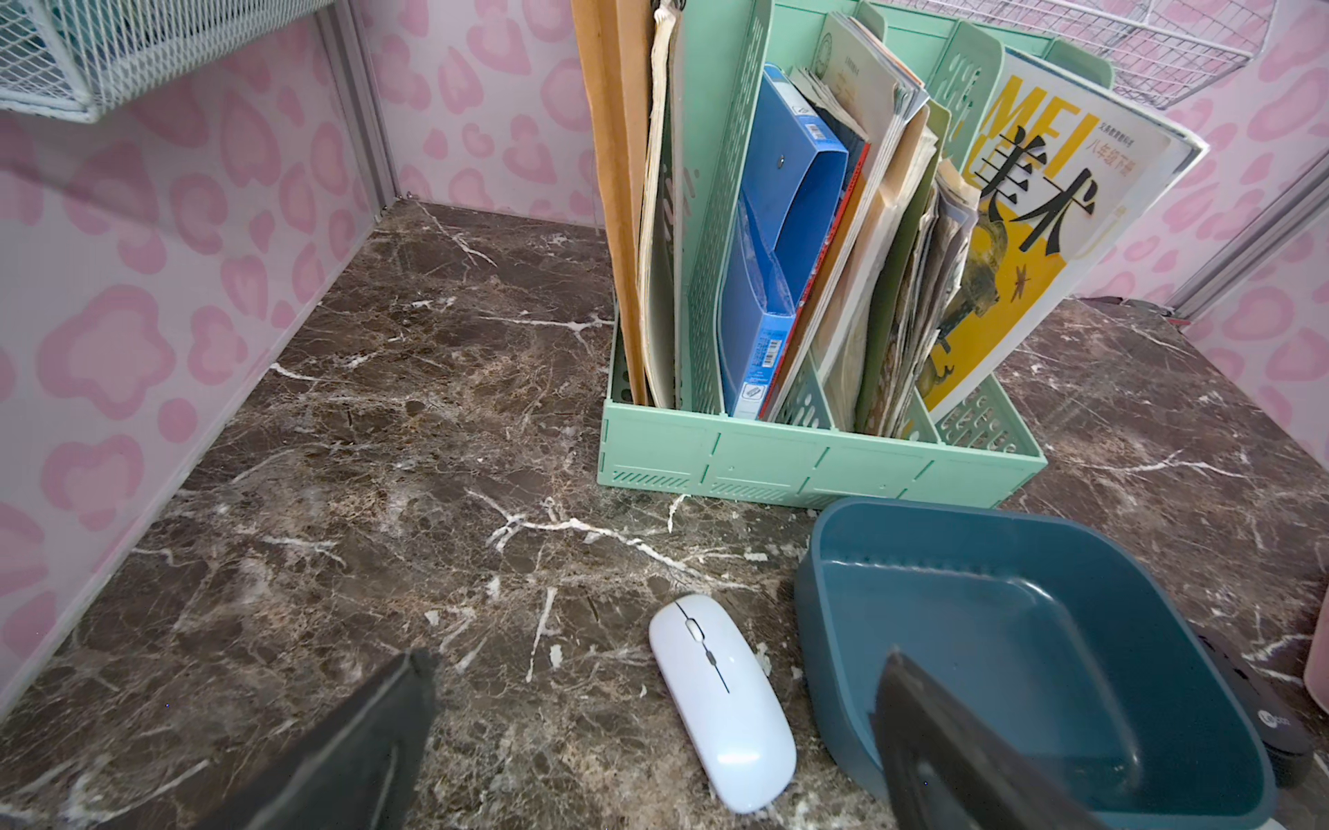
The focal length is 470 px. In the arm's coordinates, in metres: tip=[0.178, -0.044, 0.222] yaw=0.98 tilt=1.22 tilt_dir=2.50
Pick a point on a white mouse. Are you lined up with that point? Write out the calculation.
White mouse: pixel (713, 672)
Where the gripper would land if it went straight down: (590, 798)
Error right in the image ~ 0.067 m
Error up in the image ~ 0.055 m
Image right, in the arm's axes = (cos(yaw), sin(yaw)) = (cos(0.98), sin(0.98)) = (0.557, 0.830)
Image up, in the arm's axes = (-sin(yaw), cos(yaw)) = (-0.830, 0.557)
Move = error right * image right + error up * image up = 0.067 * (0.557, 0.830) + 0.055 * (-0.830, 0.557) = (-0.008, 0.086) m
New position = tip + move = (0.178, -0.044) + (-0.008, 0.086) = (0.170, 0.042) m
Length of the move = sqrt((-0.008)**2 + 0.086**2) = 0.086 m
Lined up (within 0.02 m)? 0.086 >= 0.02, so no
